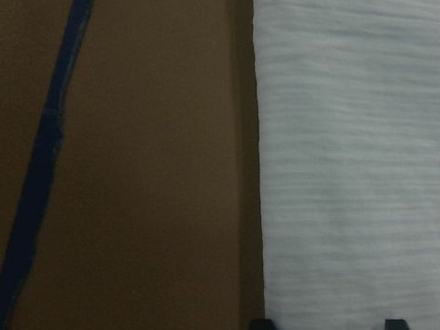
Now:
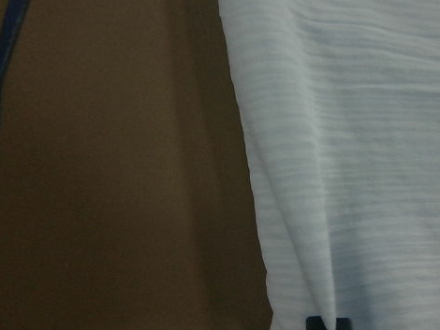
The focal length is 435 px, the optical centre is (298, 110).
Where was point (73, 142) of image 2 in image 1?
[139, 158]
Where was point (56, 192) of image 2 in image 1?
[123, 211]
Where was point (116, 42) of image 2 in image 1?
[182, 51]
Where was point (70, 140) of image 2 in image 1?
[136, 156]
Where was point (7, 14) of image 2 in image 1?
[70, 21]
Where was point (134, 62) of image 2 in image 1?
[200, 72]
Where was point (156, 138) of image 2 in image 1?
[225, 154]
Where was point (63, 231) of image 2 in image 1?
[130, 253]
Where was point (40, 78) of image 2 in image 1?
[105, 89]
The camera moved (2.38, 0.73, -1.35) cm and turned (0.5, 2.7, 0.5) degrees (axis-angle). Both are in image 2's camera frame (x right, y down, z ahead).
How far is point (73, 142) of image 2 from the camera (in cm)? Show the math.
Same point in image 1: (139, 158)
Lens distortion: small
With the camera's turn undone = (139, 158) rotated by (-0.5, -2.7, -0.5) degrees = (116, 164)
Shift in x = 116 - 73 = 43 px
Pixels from centre = 116 - 298 = -182 px
Depth = (focal length · move right - pixels from centre · move ahead) / shift = (435 · 2.38 - (-182) · (-1.35)) / 43 = (1035.3 - 245.7) / 43 = 789.6 / 43 = 18.4 cm
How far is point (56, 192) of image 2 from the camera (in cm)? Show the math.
Same point in image 1: (123, 211)
Lens distortion: small
With the camera's turn undone = (123, 211) rotated by (-0.5, -2.7, -0.5) degrees = (99, 219)
Shift in x = 99 - 56 = 43 px
Pixels from centre = 99 - 298 = -199 px
Depth = (focal length · move right - pixels from centre · move ahead) / shift = (435 · 2.38 - (-199) · (-1.35)) / 43 = (1035.3 - 268.65) / 43 = 766.65 / 43 = 17.8 cm
